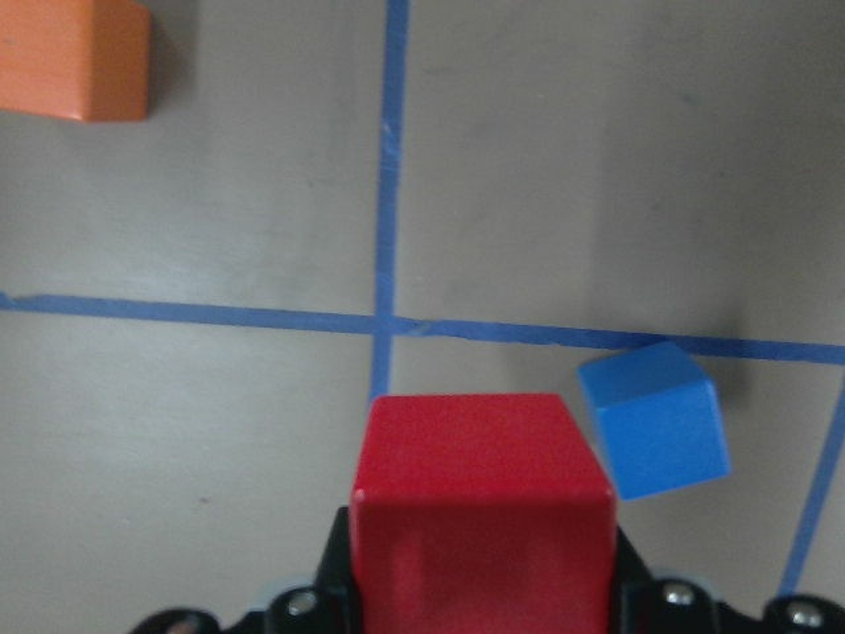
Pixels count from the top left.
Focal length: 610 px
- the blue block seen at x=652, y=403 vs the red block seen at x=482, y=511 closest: the red block
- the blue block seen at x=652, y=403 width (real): 0.052 m
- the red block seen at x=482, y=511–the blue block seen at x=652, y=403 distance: 0.171 m
